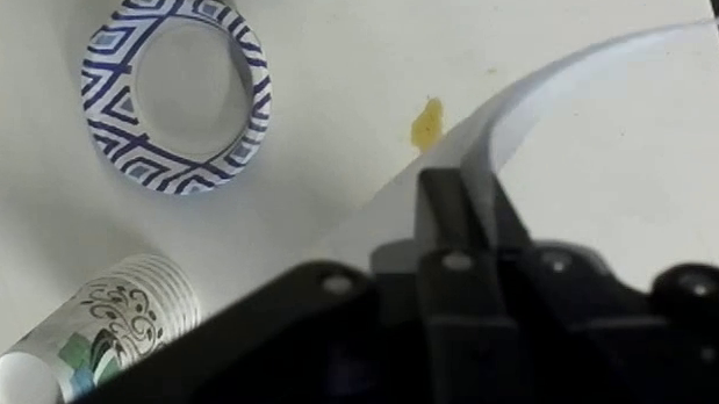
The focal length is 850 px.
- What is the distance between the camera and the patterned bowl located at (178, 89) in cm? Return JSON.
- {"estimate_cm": 62.9}
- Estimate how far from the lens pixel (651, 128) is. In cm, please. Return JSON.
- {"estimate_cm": 55.8}
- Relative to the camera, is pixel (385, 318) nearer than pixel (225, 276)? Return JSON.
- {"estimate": true}
